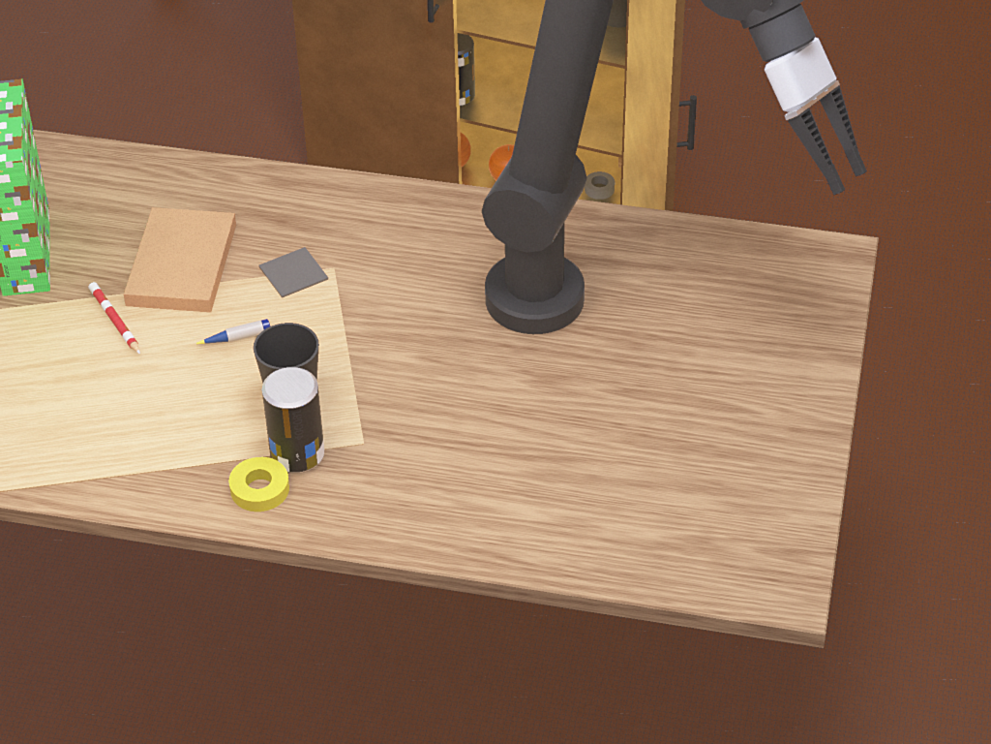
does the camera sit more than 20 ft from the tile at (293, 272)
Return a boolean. false
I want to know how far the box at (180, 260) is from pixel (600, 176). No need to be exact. 5 ft
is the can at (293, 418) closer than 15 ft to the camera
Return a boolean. true
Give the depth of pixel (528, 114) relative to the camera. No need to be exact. 9 ft
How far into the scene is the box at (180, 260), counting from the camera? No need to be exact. 10 ft
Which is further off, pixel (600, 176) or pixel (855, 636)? pixel (600, 176)
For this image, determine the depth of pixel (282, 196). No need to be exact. 10 ft
